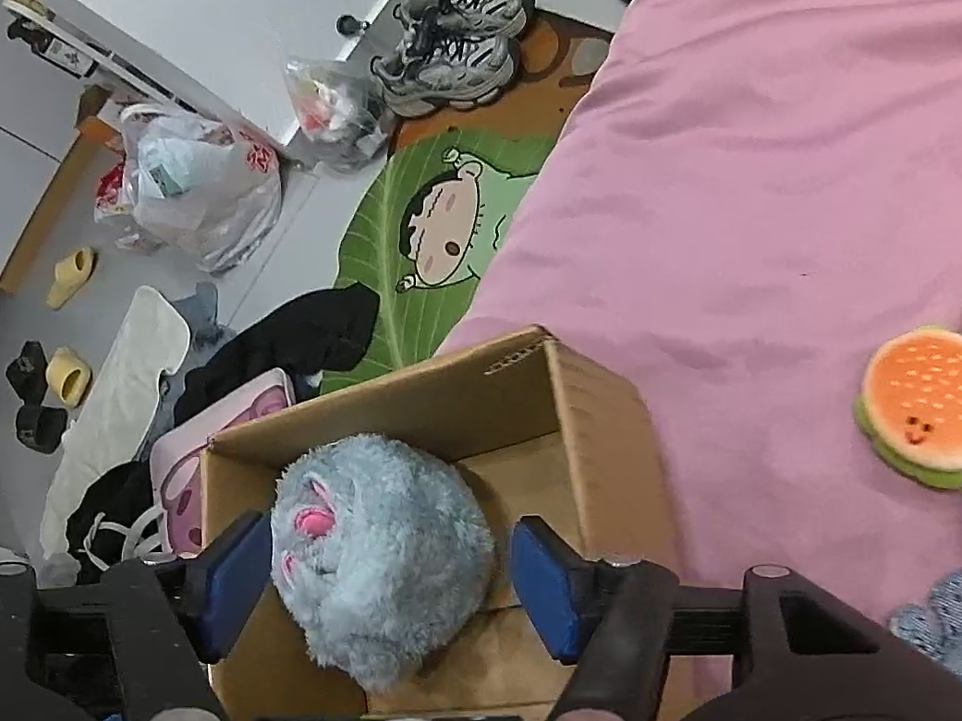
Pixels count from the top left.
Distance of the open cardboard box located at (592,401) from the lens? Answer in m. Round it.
around 0.21 m

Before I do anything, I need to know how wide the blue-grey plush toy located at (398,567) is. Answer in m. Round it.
around 0.08 m

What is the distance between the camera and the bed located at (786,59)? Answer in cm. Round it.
around 25 cm

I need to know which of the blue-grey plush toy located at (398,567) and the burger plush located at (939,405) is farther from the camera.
the blue-grey plush toy

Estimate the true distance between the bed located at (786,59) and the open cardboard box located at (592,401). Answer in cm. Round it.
around 20 cm

